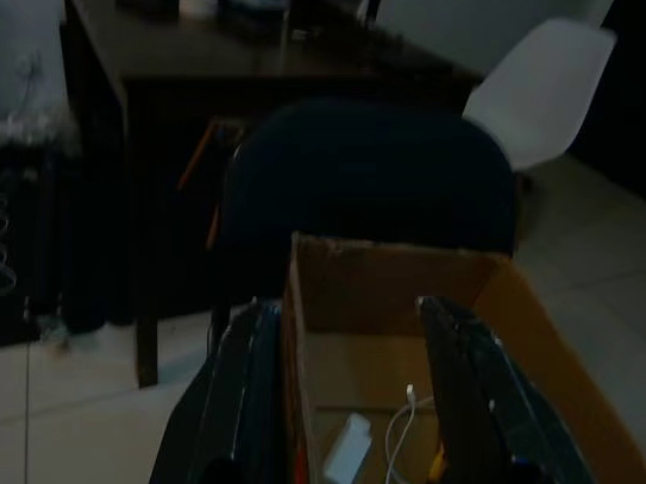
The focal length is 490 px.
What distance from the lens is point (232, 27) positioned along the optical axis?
3.017 feet

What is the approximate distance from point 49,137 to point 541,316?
1410 mm

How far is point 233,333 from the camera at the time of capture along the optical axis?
0.09 meters

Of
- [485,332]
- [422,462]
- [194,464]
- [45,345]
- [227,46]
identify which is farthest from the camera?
[45,345]

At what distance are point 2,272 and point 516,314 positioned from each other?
3.807 ft

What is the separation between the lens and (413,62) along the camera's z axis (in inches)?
35.74

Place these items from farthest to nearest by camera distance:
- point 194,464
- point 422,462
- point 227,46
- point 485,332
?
point 227,46 > point 422,462 > point 485,332 > point 194,464

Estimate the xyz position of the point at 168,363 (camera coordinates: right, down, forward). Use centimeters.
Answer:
(-34.3, 26.9, 106.9)

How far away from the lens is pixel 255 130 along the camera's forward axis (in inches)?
22.93

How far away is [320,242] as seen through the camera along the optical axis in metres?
0.61

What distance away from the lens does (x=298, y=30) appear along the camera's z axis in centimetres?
99.7

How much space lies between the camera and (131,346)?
1086 millimetres

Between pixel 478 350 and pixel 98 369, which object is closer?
pixel 478 350

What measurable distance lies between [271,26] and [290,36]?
0.06 metres

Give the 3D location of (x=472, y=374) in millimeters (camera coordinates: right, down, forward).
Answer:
(25, 22, 81)

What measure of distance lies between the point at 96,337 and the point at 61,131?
2.357 feet

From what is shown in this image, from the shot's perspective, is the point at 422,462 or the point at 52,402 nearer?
the point at 422,462

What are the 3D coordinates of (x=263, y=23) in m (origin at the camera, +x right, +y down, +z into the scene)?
(-0.120, -0.440, 0.970)

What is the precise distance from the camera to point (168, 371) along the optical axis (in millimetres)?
1052

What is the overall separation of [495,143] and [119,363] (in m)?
0.87

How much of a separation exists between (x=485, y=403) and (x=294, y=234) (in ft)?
1.74

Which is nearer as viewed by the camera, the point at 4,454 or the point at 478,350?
the point at 478,350

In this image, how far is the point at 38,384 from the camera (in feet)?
3.19
